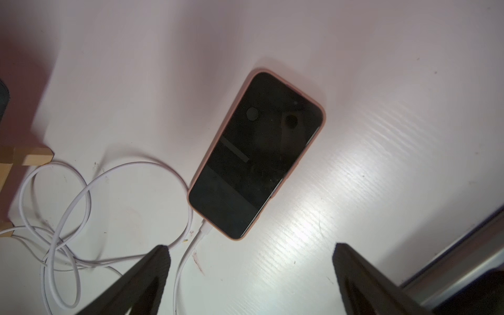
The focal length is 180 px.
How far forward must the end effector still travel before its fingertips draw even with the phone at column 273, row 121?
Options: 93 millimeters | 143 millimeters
93 millimeters
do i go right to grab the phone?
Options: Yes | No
Yes
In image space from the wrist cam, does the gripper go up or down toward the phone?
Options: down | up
up
